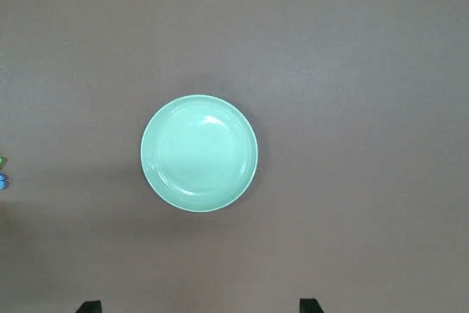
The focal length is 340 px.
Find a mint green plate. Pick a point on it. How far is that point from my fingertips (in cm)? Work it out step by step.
Where the fingertips would meet: at (201, 305), depth ≈ 16.4 cm
Mint green plate: at (199, 145), depth ≈ 58.3 cm
Forward = object depth − fingertip depth = 58.3 − 16.4 = 41.9 cm
Right of the fingertips ≈ -3.1 cm
Down from the fingertips ≈ -12.6 cm
Straight-line distance = √(forward² + right² + down²) = √(41.9² + (-3.1)² + (-12.6)²) = 43.9 cm
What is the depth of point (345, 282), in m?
0.629
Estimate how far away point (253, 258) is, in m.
0.624
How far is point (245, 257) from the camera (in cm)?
62.4
